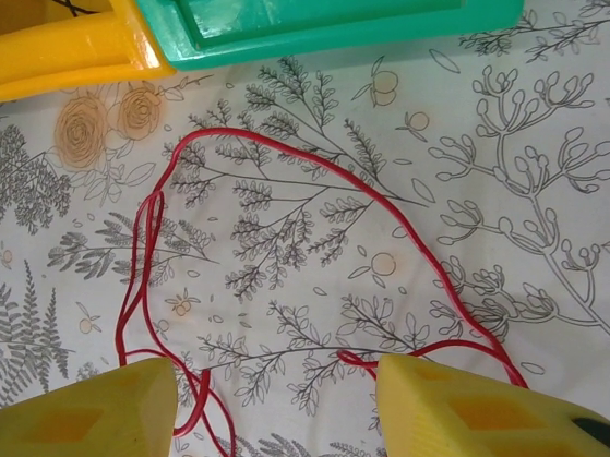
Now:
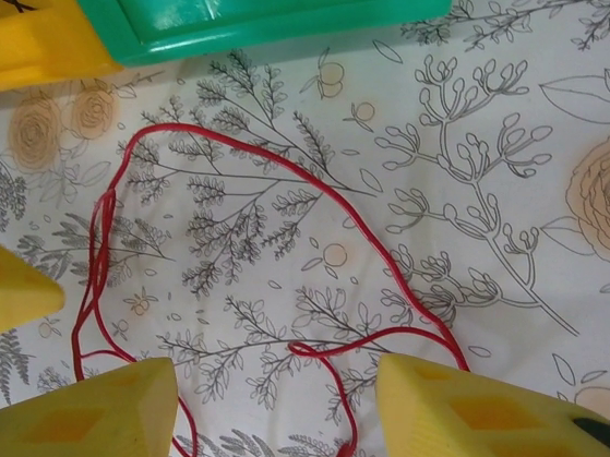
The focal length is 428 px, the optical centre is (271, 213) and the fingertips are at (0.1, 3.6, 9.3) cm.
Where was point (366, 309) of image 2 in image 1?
[414, 319]
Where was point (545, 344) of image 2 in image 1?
[603, 364]
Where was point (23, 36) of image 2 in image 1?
[80, 39]
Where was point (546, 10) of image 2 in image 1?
out of view
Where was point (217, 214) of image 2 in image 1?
[263, 218]
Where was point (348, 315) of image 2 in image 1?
[395, 325]
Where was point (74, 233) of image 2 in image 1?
[117, 232]
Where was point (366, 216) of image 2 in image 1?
[417, 226]
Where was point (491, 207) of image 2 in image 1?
[549, 222]
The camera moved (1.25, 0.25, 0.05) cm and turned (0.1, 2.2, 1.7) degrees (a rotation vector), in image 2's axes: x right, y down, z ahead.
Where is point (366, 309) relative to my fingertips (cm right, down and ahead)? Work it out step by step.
Same point in image 1: (414, 319)
Lens distortion: small
Without the rotation = (414, 319) rotated by (-0.1, -2.2, -1.7) degrees = (399, 315)
Disparity in x = 399 − 366 = 33 px
Pixels from centre = 399 − 271 = 128 px
Depth = (focal length × move right − pixels from centre × move ahead) ÷ disparity = (428 × 1.25 − 128 × 0.05) ÷ 33 = (535 − 6.4) ÷ 33 = 528.6 ÷ 33 = 16.0 cm
Right of the camera = (x − centre x) × depth ÷ focal length = (366 − 271) × 16.0 ÷ 428 = 3.6 cm
Down from the camera = (y − centre y) × depth ÷ focal length = (309 − 213) × 16.0 ÷ 428 = 3.6 cm
From the fingertips = (right, down, depth) − fingertips = (3.6, 3.6, 16.0) − (0.1, 3.6, 9.3) = (3.5, 0.0, 6.7) cm
Would closing now pinch that exact spot? no
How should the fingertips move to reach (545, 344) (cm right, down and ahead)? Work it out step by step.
Same point in image 1: (603, 364)
Lens distortion: small
Without the rotation = (603, 364) rotated by (-0.1, -2.2, -1.7) degrees = (582, 351)
Disparity in x = 582 − 545 = 37 px
Pixels from centre = 582 − 271 = 311 px
Depth = (focal length × move right − pixels from centre × move ahead) ÷ disparity = (428 × 1.25 − 311 × 0.05) ÷ 37 = (535 − 15.55) ÷ 37 = 519.45 ÷ 37 = 14.0 cm
Right of the camera = (x − centre x) × depth ÷ focal length = (545 − 271) × 14.0 ÷ 428 = 9.0 cm
Down from the camera = (y − centre y) × depth ÷ focal length = (344 − 213) × 14.0 ÷ 428 = 4.3 cm
From the fingertips = (right, down, depth) − fingertips = (9.0, 4.3, 14.0) − (0.1, 3.6, 9.3) = (8.9, 0.7, 4.7) cm
Would closing now pinch that exact spot? no
